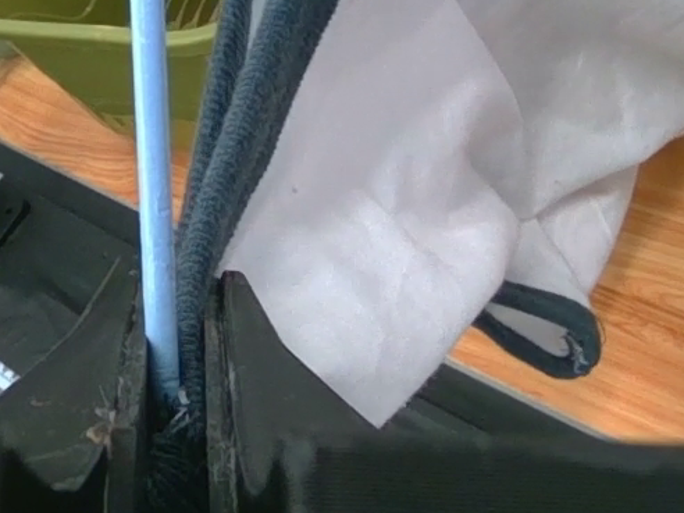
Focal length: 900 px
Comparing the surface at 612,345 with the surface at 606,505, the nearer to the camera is the surface at 606,505.
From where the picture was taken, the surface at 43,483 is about 4 cm away.
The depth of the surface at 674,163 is 51 cm.
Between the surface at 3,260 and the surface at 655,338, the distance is 43 cm.
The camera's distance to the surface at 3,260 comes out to 64 cm.
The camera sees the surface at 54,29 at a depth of 48 cm.
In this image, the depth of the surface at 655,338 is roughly 47 cm.
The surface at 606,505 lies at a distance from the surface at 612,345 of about 46 cm.
